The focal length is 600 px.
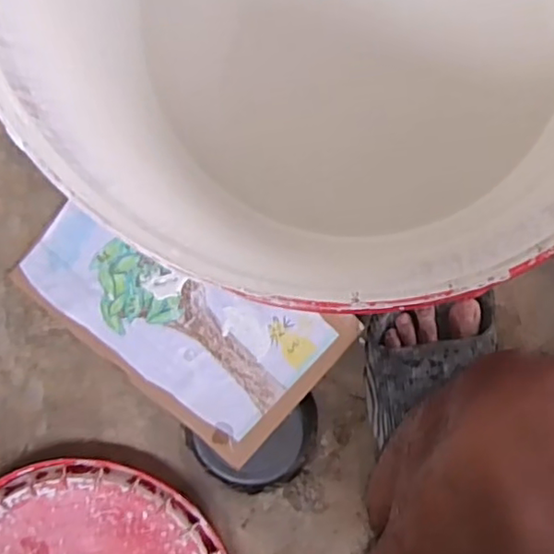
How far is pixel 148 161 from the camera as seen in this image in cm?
34.3

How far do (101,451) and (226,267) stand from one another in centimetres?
44.9

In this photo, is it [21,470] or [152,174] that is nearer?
[152,174]

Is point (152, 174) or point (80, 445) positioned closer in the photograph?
point (152, 174)

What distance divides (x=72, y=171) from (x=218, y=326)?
1.178 ft

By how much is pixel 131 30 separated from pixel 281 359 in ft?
1.062

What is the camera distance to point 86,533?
2.105 feet

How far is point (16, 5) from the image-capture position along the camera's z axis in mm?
285

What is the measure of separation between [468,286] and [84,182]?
0.161 meters

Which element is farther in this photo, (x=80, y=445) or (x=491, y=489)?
(x=80, y=445)

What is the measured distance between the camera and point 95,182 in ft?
0.877

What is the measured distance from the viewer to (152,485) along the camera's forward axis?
0.634 meters

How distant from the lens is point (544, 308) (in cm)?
57.0

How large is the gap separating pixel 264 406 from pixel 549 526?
17.10 inches

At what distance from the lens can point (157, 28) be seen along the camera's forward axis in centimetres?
40.8

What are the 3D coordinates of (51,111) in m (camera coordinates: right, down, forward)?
(-0.094, -0.071, 0.277)

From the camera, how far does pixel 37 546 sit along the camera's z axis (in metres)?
0.648

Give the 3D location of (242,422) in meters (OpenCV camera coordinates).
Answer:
(-0.029, 0.145, 0.604)

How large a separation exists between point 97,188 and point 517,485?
200mm

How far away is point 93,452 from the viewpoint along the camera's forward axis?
643mm

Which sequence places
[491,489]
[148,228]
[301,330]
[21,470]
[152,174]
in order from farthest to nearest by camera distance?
[21,470], [301,330], [152,174], [148,228], [491,489]

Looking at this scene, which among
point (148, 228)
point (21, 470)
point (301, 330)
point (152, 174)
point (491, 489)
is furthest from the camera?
point (21, 470)

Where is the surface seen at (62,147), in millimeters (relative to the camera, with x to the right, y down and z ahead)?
(-86, -53, 266)
